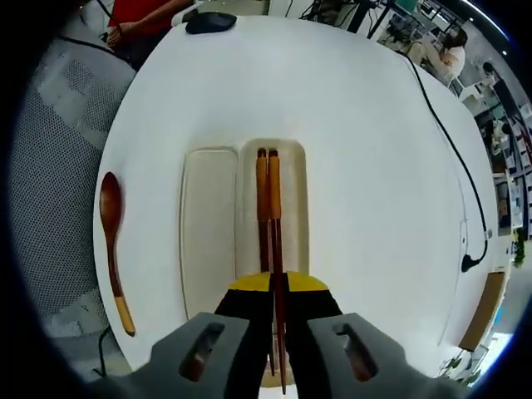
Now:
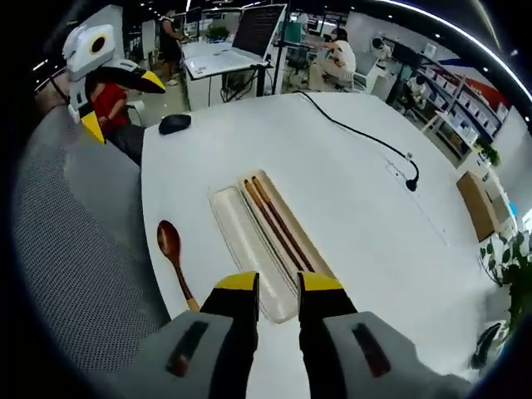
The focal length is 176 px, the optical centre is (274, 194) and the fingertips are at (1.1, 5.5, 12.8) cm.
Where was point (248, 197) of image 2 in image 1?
[250, 174]
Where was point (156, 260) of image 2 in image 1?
[97, 224]
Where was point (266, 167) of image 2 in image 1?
[306, 141]
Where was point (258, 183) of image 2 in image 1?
[275, 163]
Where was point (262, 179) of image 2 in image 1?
[290, 158]
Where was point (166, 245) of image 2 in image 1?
[105, 211]
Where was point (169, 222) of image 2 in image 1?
[115, 177]
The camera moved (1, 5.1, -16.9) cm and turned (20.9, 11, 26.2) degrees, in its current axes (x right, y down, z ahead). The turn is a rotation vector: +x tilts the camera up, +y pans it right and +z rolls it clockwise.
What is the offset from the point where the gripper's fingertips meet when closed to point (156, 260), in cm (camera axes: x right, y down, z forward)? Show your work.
Same point in image 1: (97, 224)
Lens distortion: too large to triangulate
Depth by eye ≈ 22.0 cm
Right of the camera ≈ -18.9 cm
Down from the camera ≈ 10.6 cm
From the fingertips = (right, down, depth) − fingertips = (-18.9, 10.6, 22.0) − (1.1, 5.5, 12.8) = (-20.0, 5.1, 9.2) cm
Would closing now pinch that exact spot? no
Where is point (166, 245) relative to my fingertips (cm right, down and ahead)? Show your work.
Same point in image 1: (105, 211)
Lens distortion: too large to triangulate
Depth by eye ≈ 22.5 cm
Right of the camera ≈ -16.6 cm
Down from the camera ≈ 7.9 cm
From the fingertips = (right, down, depth) − fingertips = (-16.6, 7.9, 22.5) − (1.1, 5.5, 12.8) = (-17.7, 2.4, 9.7) cm
Would closing now pinch that exact spot? no
